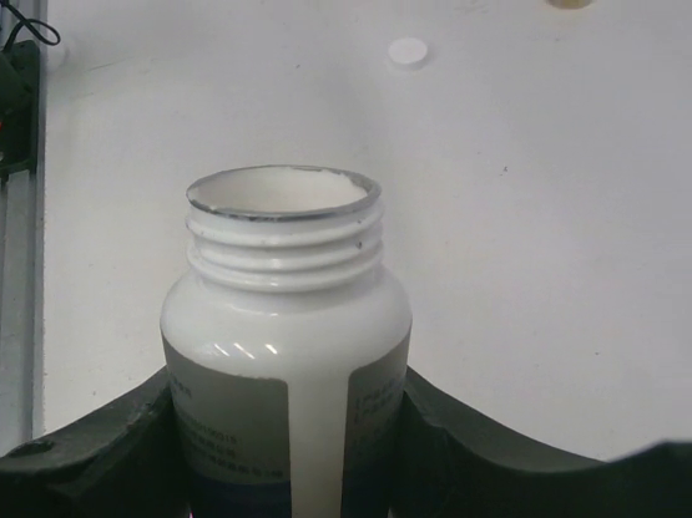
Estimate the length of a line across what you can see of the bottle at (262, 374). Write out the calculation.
True size ≈ 4.7 cm
Edge pixels: (166, 363), (402, 392)
Apparent size = √((402 - 166)² + (392 - 363)²) = 238 px
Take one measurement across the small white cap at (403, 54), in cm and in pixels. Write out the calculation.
True size ≈ 3.9 cm
Edge pixels: (388, 54), (427, 54)
Apparent size = 427 - 388 = 39 px
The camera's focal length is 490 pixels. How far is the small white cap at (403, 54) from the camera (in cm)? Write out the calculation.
Depth = focal length × true size / apparent size = 490 × 3.9 / 39 = 49.0 cm
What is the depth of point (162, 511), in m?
0.096
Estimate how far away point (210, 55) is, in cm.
52.6
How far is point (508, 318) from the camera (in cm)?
35.3
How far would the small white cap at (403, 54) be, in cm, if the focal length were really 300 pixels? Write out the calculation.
Depth = focal length × true size / apparent size = 300 × 3.9 / 39 = 30.0 cm
